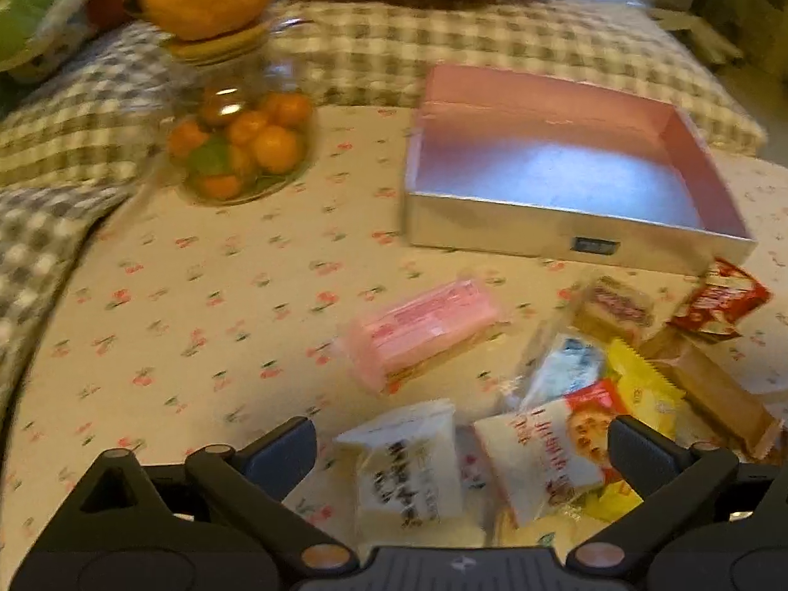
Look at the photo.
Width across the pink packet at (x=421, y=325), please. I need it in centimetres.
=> approximately 3.3 cm
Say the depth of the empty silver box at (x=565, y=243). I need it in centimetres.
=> approximately 30.3 cm
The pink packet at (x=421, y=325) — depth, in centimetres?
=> approximately 24.6 cm
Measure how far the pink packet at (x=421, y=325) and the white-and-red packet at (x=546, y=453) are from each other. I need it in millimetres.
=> approximately 98 mm
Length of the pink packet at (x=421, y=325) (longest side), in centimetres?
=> approximately 8.5 cm
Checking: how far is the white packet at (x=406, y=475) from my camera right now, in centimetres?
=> approximately 20.7 cm
